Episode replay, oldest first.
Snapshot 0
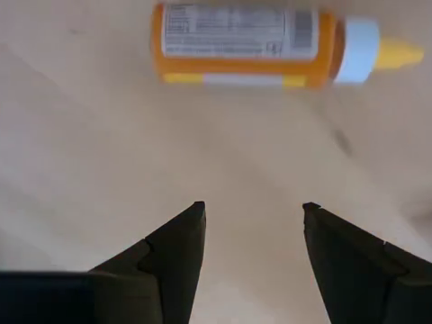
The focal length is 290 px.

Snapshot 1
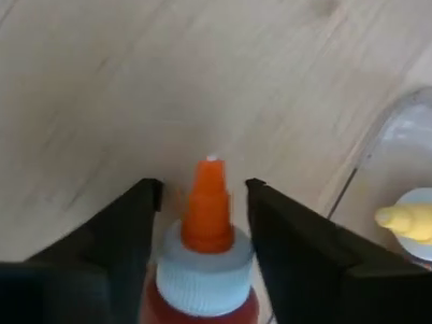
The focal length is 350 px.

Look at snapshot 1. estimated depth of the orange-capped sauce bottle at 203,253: 8.9 cm
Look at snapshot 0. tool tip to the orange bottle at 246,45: 6.9 cm
